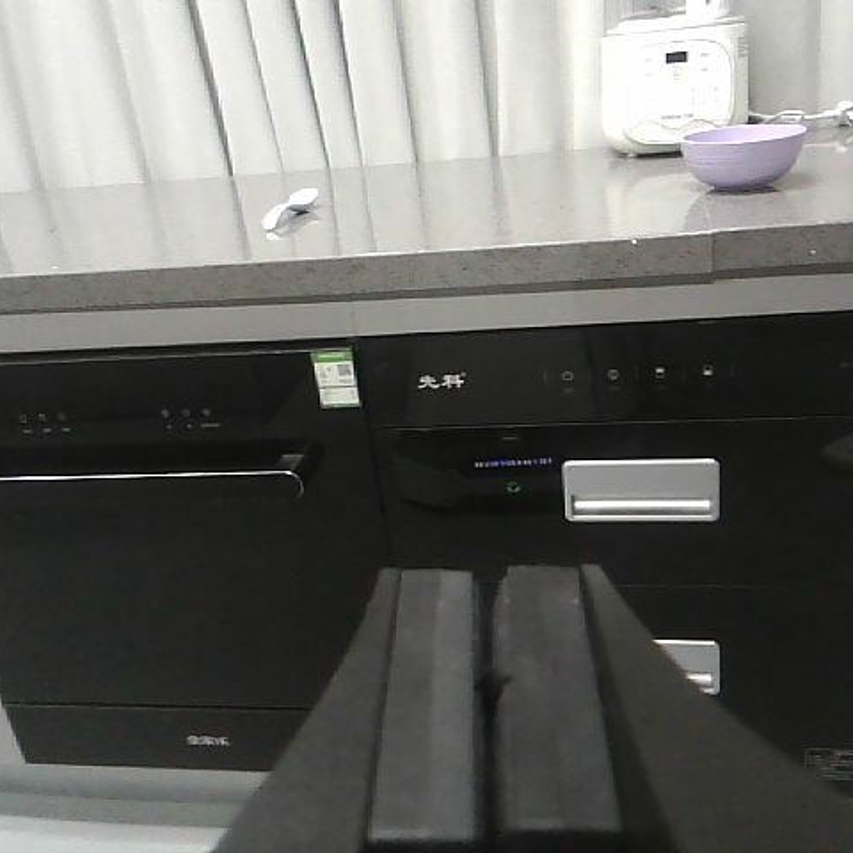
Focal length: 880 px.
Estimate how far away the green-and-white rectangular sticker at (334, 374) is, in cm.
98.8
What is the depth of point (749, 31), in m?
1.322
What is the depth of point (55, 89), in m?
1.556
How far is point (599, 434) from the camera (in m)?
0.935
